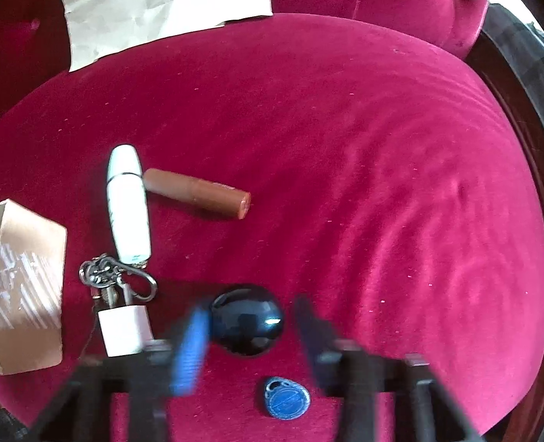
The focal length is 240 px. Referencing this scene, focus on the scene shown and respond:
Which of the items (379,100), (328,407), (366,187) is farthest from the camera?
(379,100)

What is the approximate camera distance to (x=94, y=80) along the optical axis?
196 mm

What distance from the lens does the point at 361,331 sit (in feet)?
0.436

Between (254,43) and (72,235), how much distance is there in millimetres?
254

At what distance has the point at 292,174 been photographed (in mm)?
159

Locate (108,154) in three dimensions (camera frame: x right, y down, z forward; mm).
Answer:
(-138, -60, 163)

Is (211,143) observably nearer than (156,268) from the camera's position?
No

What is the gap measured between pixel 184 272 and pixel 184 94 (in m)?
0.151

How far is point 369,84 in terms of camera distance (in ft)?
0.613

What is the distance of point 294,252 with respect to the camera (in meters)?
0.145

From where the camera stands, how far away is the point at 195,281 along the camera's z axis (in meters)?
0.138

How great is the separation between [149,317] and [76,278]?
7.3cm

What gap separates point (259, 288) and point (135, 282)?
0.297ft

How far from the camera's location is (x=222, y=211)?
0.464ft

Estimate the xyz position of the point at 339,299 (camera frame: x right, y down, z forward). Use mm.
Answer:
(42, 48, 139)

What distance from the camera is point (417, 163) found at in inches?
6.56

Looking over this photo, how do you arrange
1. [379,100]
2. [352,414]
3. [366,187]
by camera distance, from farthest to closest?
[379,100], [366,187], [352,414]

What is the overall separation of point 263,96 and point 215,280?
0.148m

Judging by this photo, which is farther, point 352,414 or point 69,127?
point 69,127

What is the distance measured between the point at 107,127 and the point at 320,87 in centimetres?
19.7

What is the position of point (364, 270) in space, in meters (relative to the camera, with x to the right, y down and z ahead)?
(0.061, 0.031, 0.144)

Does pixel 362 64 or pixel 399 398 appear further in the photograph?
pixel 362 64

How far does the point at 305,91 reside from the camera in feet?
0.590
